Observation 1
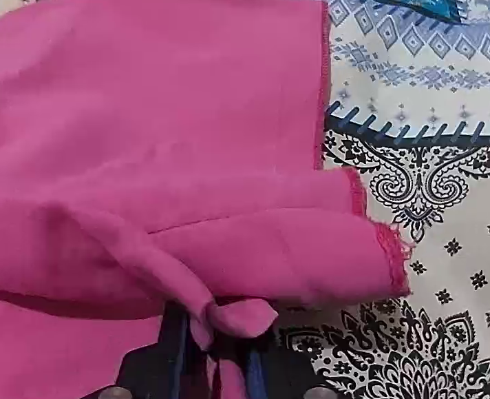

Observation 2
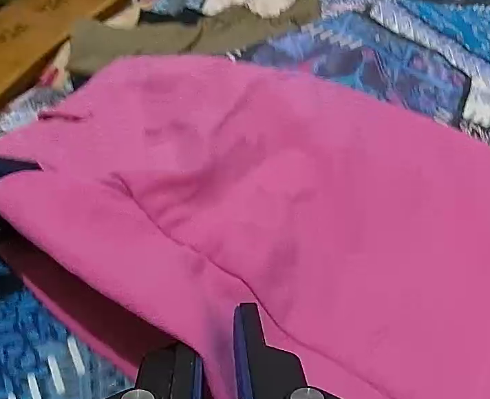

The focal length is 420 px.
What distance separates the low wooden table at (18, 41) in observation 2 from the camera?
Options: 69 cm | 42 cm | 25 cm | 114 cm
69 cm

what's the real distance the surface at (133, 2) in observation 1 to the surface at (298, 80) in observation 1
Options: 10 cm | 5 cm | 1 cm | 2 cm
10 cm

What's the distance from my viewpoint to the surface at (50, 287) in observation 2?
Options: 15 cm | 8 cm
15 cm

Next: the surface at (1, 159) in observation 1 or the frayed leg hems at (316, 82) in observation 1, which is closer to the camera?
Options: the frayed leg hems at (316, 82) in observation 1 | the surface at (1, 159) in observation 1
the surface at (1, 159) in observation 1

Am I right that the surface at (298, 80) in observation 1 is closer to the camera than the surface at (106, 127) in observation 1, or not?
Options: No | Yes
No

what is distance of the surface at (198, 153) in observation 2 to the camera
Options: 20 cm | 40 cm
20 cm

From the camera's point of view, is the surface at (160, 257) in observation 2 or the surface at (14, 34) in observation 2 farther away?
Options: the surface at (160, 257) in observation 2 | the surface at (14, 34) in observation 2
the surface at (14, 34) in observation 2

